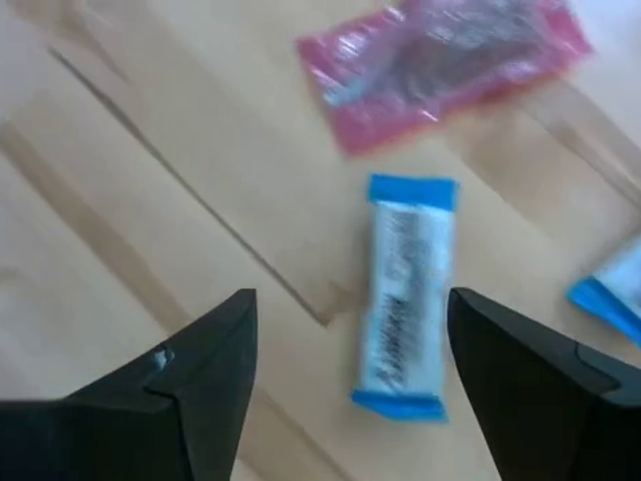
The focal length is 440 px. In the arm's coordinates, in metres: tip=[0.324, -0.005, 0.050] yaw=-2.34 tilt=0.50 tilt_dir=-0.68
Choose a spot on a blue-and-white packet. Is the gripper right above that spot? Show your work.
Blue-and-white packet: at (401, 380)
Where the gripper would land: (359, 307)
Error right in the image ≈ 0.014 m
Error up in the image ≈ -0.025 m
Image right, in the arm's axes = (cos(yaw), sin(yaw)) = (cos(-2.34), sin(-2.34)) = (-0.696, -0.718)
Image up, in the arm's axes = (-sin(yaw), cos(yaw)) = (0.718, -0.696)
Move = error right × image right + error up × image up = 0.014 × (-0.696, -0.718) + (-0.025) × (0.718, -0.696) = (-0.028, 0.007) m
New position = tip + move = (0.324, -0.005) + (-0.028, 0.007) = (0.296, 0.002) m
Length of the move = √((-0.028)² + 0.007²) = 0.029 m
Lined up (within 0.02 m)? 0.029 ≥ 0.02, so no
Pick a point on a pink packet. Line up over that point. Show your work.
Pink packet: at (422, 58)
Where the gripper would land: (359, 307)
Error right in the image ≈ 0.028 m
Error up in the image ≈ 0.105 m
Image right, in the arm's axes = (cos(yaw), sin(yaw)) = (cos(-2.34), sin(-2.34)) = (-0.696, -0.718)
Image up, in the arm's axes = (-sin(yaw), cos(yaw)) = (0.718, -0.696)
Move = error right × image right + error up × image up = 0.028 × (-0.696, -0.718) + 0.105 × (0.718, -0.696) = (0.056, -0.093) m
New position = tip + move = (0.324, -0.005) + (0.056, -0.093) = (0.380, -0.098) m
Length of the move = √(0.056² + (-0.093)²) = 0.109 m
Lined up already (within 0.02 m)? 0.109 ≥ 0.02, so no
